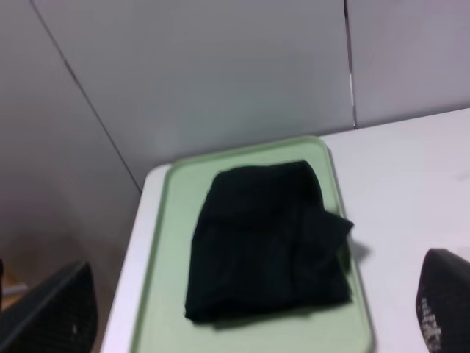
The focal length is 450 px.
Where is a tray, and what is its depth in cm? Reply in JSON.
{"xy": [336, 329], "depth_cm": 46.9}
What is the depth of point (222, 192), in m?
0.584
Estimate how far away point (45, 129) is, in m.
0.745
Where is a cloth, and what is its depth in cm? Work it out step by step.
Location: (266, 239)
Opposite edges: (192, 247), (348, 232)
Size in pixels = √((348 − 192)² + (247 − 232)²) = 157 px
True size ≈ 18.4 cm
Distance from the camera = focal length × true size ÷ size in pixels = 450 × 18.4 ÷ 157 = 52.7 cm
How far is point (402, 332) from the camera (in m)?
0.452
